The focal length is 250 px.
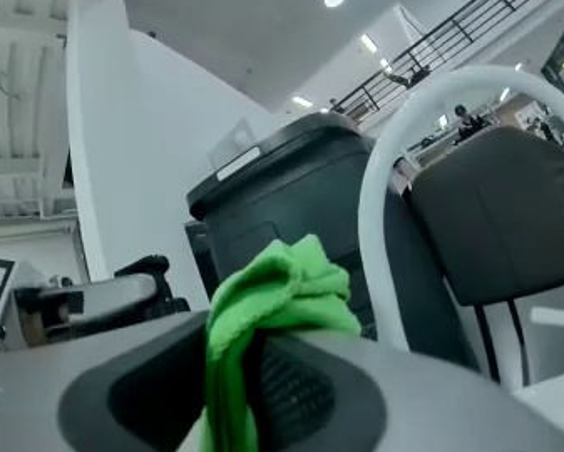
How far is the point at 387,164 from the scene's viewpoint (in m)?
0.15

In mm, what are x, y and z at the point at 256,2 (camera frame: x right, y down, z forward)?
(-276, -3813, 3353)

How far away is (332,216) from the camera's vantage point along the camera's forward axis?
552 mm

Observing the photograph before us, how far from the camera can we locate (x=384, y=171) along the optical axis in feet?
0.49

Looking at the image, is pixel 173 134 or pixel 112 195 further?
pixel 173 134

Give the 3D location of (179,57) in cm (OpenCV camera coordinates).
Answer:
(-111.4, -191.9, 232.9)

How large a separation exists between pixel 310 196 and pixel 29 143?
105.49 inches

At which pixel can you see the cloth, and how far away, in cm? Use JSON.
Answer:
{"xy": [256, 318], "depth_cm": 9.1}

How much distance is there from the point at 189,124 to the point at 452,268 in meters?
2.19

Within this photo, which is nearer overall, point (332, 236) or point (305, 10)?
point (332, 236)

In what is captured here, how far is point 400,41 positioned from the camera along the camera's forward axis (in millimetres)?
4359

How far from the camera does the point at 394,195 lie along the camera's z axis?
56.3 centimetres

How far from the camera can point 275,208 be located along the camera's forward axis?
0.60m

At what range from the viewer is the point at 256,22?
3.74m

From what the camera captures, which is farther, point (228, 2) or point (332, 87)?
point (332, 87)

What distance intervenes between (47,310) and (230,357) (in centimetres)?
18.2

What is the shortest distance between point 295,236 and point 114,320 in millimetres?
444

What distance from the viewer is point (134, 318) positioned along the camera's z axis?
7.09 inches
